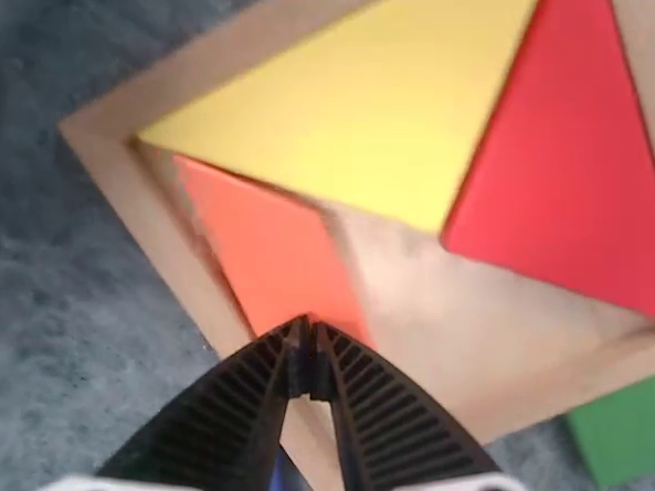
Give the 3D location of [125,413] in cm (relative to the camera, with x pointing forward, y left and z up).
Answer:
(14.4, 5.8, -4.8)

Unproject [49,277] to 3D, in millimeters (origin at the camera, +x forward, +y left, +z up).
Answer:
(130, 71, -8)

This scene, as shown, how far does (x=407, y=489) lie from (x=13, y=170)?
0.11 metres

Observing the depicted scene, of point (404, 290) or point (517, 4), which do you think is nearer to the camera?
point (517, 4)

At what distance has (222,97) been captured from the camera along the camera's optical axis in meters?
0.11

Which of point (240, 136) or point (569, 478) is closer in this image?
point (240, 136)

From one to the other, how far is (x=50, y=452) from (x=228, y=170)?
10.3 centimetres

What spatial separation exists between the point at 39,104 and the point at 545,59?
11.2 cm

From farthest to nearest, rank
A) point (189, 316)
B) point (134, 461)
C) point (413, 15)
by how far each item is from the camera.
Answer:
point (189, 316)
point (413, 15)
point (134, 461)

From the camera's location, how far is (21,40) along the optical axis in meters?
0.11

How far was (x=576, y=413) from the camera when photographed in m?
0.14

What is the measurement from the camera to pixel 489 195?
114 millimetres

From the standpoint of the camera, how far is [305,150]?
0.368 ft

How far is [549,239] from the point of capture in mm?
119

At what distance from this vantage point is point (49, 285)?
131 mm

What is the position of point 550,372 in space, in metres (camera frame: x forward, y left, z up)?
(0.138, -0.061, -0.035)

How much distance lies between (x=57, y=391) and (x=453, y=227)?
0.12m

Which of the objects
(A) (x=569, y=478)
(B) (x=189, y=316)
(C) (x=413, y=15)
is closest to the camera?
(C) (x=413, y=15)

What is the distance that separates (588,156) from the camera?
11.2 cm

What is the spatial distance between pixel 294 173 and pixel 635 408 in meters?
0.11

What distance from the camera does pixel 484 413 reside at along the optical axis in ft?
0.46

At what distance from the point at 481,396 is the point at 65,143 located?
0.414 ft
